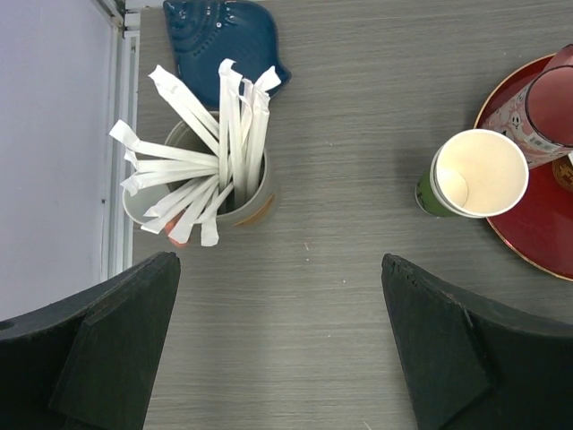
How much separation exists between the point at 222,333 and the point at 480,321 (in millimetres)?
432

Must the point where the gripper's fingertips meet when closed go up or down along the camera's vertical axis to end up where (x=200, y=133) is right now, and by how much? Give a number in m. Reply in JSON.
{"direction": "up", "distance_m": 0.102}

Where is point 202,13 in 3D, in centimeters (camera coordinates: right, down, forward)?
(-12.0, -28.8, 49.5)

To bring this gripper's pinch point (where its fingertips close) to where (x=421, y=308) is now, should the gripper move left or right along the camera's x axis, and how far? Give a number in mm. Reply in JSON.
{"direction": "right", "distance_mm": 45}

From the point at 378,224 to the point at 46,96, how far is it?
453 mm

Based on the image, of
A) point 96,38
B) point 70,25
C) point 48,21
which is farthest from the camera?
point 96,38

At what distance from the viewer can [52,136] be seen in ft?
1.459

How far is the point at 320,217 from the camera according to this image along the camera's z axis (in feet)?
1.563

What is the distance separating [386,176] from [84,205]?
0.432 meters

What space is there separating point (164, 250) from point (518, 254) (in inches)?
18.05

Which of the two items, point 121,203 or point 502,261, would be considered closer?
point 502,261

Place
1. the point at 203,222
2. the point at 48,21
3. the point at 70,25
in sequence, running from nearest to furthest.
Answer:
the point at 203,222
the point at 48,21
the point at 70,25

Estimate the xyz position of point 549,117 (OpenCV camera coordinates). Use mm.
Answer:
(263, -100, 349)

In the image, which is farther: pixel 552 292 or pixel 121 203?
pixel 121 203

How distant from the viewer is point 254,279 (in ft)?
1.550

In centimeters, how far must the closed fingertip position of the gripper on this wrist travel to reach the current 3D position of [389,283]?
4.6

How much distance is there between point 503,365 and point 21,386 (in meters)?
0.089

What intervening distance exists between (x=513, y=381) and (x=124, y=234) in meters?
0.528

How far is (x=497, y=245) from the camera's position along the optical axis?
1.493 ft

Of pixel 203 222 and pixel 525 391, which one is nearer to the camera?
pixel 525 391

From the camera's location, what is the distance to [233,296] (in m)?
0.472

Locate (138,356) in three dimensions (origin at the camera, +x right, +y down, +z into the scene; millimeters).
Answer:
(-46, 43, 108)

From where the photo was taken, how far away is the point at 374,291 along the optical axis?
1.507 ft

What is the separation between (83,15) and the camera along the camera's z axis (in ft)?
1.669

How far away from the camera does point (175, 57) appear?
1.607ft

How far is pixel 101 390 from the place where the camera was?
0.283ft

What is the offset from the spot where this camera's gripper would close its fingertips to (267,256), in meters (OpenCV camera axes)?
(-0.024, 0.035, 0.326)
